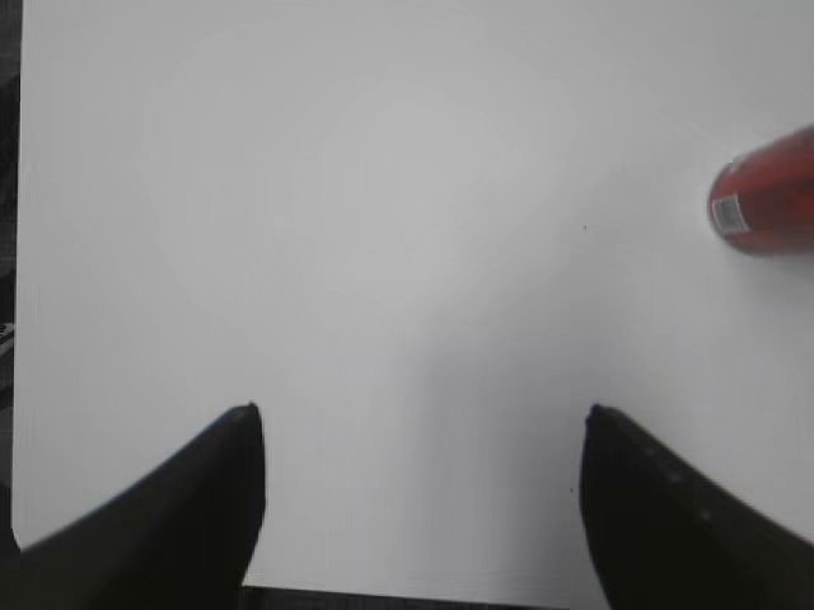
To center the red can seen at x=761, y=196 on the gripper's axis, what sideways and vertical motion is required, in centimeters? Right by 14.8 centimetres / up by 1.4 centimetres.
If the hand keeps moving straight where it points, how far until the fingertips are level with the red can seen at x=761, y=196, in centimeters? 16.7 centimetres.
